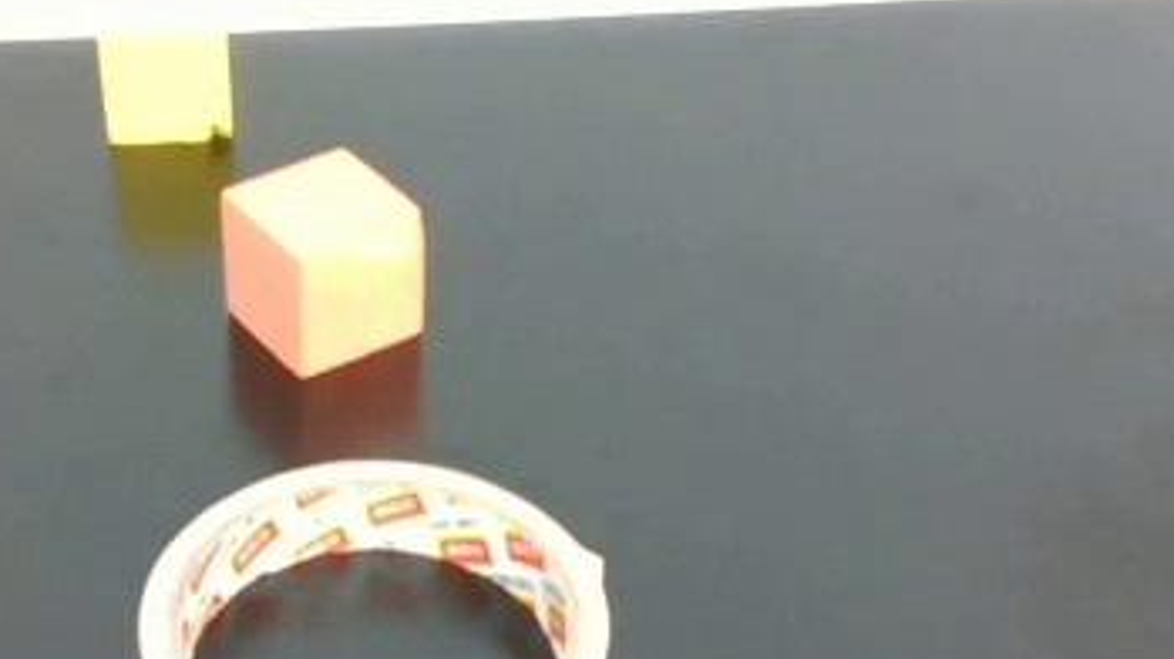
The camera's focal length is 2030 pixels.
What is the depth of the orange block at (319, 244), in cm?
49.5
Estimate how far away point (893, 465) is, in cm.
47.3
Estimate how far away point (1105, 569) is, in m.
0.45
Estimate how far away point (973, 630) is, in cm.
43.3
